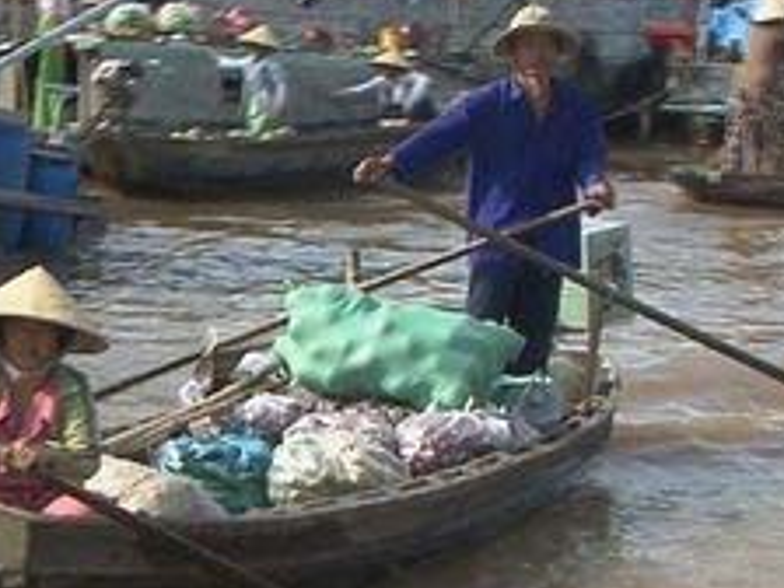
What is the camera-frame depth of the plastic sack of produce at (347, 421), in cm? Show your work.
Edges: (283, 432), (397, 441)
Physical size parallel to the image plane ≈ 36.7 cm
Size in the image = √((397 - 283)² + (441 - 432)²) = 114 px
Focal length ≈ 2370 px
Depth = focal length × physical size / size in the image = 2370 × 36.7 / 114 = 763.0 cm
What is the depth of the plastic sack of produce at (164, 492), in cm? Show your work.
Edges: (92, 474), (227, 513)
Physical size parallel to the image plane ≈ 37.3 cm
Size in the image = √((227 - 92)² + (513 - 474)²) = 141 px
Depth = focal length × physical size / size in the image = 2370 × 37.3 / 141 = 627.0 cm
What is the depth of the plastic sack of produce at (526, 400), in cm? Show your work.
Edges: (495, 402), (565, 402)
Physical size parallel to the image plane ≈ 25.3 cm
Size in the image = 565 - 495 = 70 px
Depth = focal length × physical size / size in the image = 2370 × 25.3 / 70 = 856.6 cm
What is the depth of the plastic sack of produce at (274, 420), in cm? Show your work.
Edges: (229, 412), (308, 412)
Physical size parallel to the image plane ≈ 25.8 cm
Size in the image = 308 - 229 = 79 px
Depth = focal length × physical size / size in the image = 2370 × 25.8 / 79 = 774.0 cm
